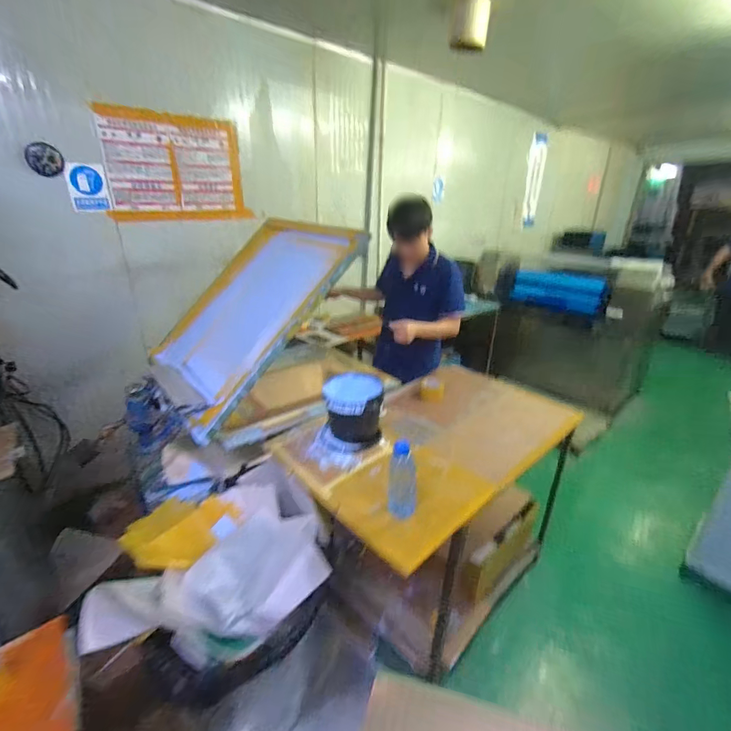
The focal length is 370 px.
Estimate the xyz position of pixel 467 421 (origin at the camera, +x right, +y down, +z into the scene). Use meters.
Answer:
(0.397, 0.218, 1.454)

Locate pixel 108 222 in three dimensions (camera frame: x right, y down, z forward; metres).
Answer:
(-1.299, -0.720, 1.891)

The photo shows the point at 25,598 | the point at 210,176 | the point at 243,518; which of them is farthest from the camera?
the point at 210,176

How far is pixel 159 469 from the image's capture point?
4.548 feet

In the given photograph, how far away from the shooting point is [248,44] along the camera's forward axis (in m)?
1.969

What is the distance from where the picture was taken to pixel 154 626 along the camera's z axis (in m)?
0.951

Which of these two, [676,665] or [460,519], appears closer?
[460,519]

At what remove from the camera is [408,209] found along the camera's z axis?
1.639m

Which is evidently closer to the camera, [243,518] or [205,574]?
[205,574]

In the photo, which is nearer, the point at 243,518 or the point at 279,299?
the point at 243,518

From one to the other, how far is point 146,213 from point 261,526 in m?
1.741

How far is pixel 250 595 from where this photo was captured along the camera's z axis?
1048mm

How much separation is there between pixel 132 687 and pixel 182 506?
52.1cm

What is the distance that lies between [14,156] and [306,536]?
1.970 m

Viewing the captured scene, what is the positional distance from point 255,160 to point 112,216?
87.0 centimetres

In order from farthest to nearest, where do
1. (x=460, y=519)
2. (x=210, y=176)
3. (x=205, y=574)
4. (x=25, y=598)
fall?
(x=210, y=176)
(x=25, y=598)
(x=205, y=574)
(x=460, y=519)

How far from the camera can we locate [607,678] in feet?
4.847

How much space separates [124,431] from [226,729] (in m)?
1.086

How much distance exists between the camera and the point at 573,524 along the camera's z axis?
1685 mm

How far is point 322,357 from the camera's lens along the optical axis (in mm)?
2154

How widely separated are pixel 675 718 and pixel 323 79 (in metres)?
3.478

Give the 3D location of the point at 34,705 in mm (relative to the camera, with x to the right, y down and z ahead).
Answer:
(-662, 680, 750)

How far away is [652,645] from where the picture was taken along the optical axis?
145.4 centimetres
